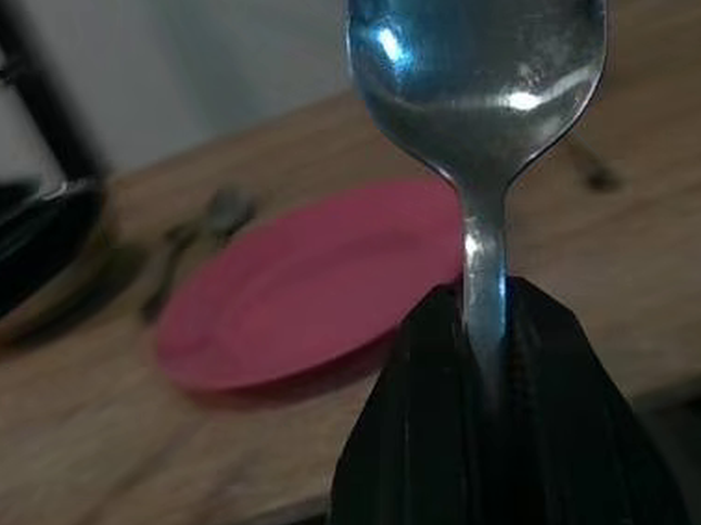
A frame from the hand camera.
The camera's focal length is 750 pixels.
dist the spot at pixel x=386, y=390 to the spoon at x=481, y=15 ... 6.4 cm.
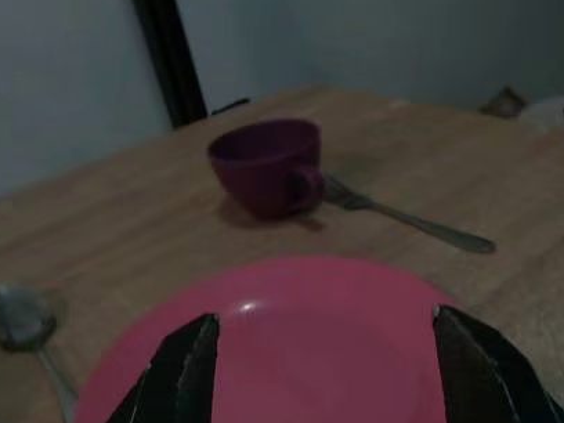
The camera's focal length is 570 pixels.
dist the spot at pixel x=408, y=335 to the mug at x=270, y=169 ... 17.9 cm.
